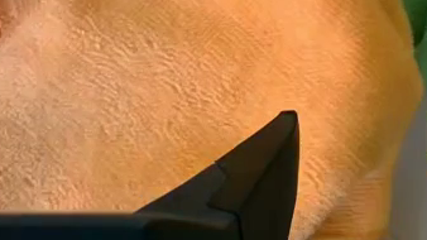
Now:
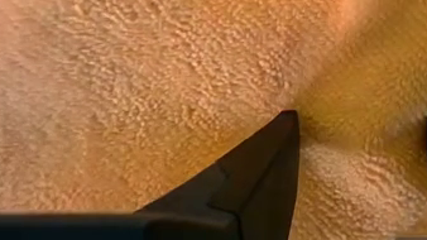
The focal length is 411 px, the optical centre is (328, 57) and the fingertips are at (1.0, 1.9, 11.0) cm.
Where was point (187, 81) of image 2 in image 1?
[170, 99]
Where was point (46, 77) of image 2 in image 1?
[72, 96]
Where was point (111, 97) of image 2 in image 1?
[115, 112]
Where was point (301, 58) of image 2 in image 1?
[253, 80]
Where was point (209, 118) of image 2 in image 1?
[182, 129]
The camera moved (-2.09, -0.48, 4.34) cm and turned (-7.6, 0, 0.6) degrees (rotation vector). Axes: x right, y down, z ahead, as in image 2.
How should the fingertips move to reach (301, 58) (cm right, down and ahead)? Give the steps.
In image 1: (253, 80)
Lens distortion: small
Without the rotation = (253, 80) rotated by (7.6, 0, -0.6) degrees = (253, 26)
Parallax in x = 253 - 301 = -48 px
Pixels from centre = 253 - 328 = -75 px
Depth = (focal length · move right - pixels from centre · move ahead) / parallax = (411 · (-2.09) - (-75) · 4.34) / (-48) = (-858.99 - (-325.5)) / (-48) = -533.49 / (-48) = 11.1 cm
Right of the camera = (x - centre x) · depth / focal length = (301 - 328) · 11.1 / 411 = -0.7 cm
Down from the camera = (y - centre y) · depth / focal length = (58 - 57) · 11.1 / 411 = 0.0 cm
Offset = (right, down, depth) - fingertips = (-0.7, 0.0, 11.1) - (1.0, 1.9, 11.0) = (-1.7, -1.9, 0.1) cm
Would closing now pinch that exact spot? maybe
